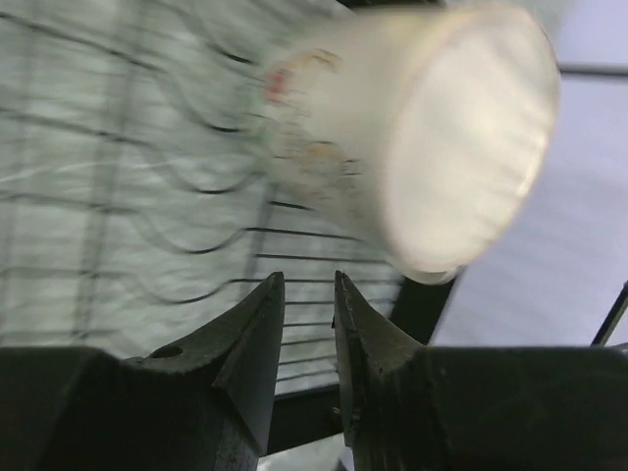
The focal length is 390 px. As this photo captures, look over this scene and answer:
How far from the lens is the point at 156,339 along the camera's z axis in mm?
231

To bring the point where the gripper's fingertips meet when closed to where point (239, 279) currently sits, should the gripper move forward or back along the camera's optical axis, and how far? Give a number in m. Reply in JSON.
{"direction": "forward", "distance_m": 0.097}

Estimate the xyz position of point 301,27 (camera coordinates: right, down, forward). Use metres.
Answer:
(-0.012, -0.122, 0.228)

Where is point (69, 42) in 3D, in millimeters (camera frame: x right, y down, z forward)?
(-115, -87, 173)

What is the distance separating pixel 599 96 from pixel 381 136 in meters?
0.341

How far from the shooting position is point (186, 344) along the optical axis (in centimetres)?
8.0

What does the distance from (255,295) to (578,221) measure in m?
0.343

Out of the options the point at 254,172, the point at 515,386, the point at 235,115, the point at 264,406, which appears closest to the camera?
the point at 515,386

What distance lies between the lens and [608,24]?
0.361 meters

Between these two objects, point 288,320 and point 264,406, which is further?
point 288,320

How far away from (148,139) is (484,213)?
0.174 metres

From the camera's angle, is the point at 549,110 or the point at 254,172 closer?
the point at 549,110

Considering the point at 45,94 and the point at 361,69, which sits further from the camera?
the point at 45,94

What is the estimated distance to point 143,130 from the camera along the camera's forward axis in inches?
8.02

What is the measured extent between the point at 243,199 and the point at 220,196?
16mm

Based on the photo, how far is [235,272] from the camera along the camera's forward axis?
9.56 inches

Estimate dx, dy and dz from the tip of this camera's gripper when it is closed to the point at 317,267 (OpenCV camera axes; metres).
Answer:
(0.002, 0.006, 0.130)

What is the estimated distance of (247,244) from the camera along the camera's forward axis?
0.792ft

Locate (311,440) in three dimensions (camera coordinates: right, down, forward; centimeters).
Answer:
(-0.7, 15.6, 29.0)

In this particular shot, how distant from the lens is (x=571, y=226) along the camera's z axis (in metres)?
0.349

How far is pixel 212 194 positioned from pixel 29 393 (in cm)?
21.4

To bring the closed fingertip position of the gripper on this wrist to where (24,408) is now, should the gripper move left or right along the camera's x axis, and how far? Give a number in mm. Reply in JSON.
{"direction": "left", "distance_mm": 19}

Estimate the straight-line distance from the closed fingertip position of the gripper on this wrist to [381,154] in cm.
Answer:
5.5

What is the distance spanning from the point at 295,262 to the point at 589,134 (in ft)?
0.989

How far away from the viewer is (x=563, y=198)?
1.175 ft

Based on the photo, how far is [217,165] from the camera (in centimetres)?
23.3

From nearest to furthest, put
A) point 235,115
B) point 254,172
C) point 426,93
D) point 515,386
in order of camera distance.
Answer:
point 515,386 → point 426,93 → point 235,115 → point 254,172
